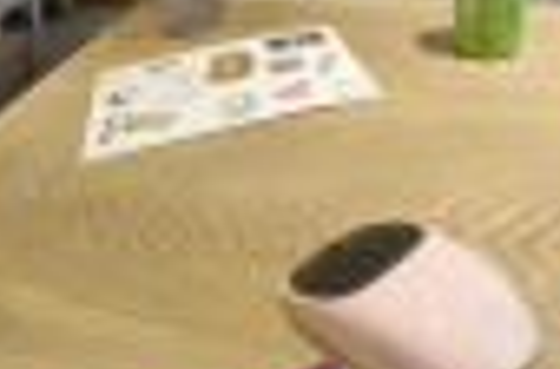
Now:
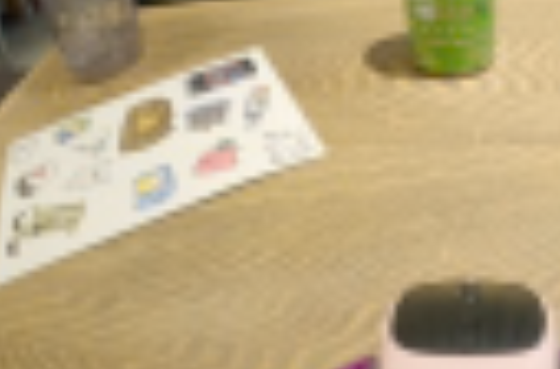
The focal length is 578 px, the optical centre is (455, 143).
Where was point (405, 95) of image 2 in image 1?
[447, 67]
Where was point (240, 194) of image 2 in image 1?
[313, 114]
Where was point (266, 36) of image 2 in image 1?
[333, 19]
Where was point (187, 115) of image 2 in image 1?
[267, 63]
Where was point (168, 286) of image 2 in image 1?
[249, 166]
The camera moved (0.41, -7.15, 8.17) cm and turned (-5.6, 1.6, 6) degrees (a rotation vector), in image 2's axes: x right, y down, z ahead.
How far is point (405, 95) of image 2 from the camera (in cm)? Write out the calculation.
In image 1: (447, 67)
Lens distortion: small
With the camera's turn undone = (447, 67) rotated by (5.6, -1.6, -6) degrees = (420, 11)
Disparity in y = 11 - 95 = -84 px
Pixels from centre = 11 - 143 = -132 px
Depth = (focal length * move down - pixels from centre * move ahead) / disparity = (578 * (-7.15) - (-132) * 8.17) / (-84) = (-4132.7 - (-1078.44)) / (-84) = -3054.26 / (-84) = 36.4 cm
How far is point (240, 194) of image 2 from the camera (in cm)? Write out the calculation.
In image 1: (313, 114)
Lens distortion: too large to triangulate
Depth by eye ≈ 28.9 cm
